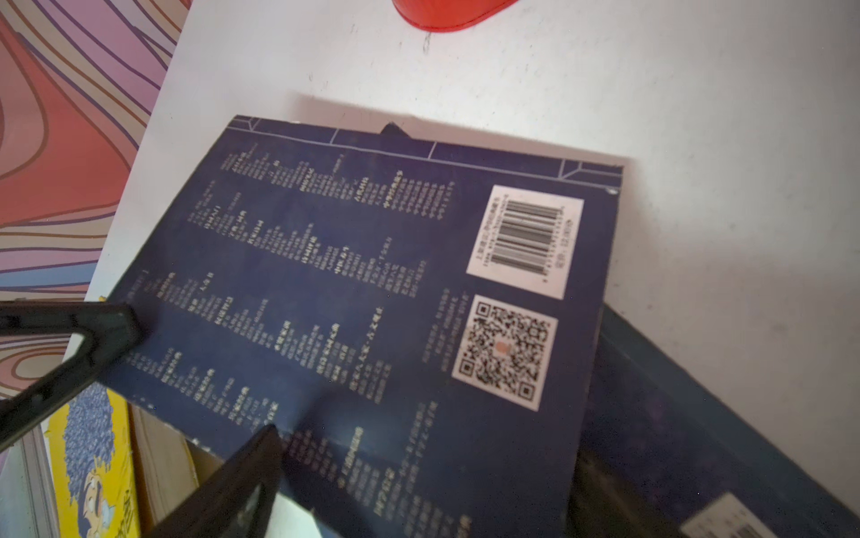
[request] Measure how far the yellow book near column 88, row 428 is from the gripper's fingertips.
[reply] 27.8cm.
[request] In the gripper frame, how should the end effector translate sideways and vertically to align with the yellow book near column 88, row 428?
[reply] 24.2cm to the left, then 10.9cm down.
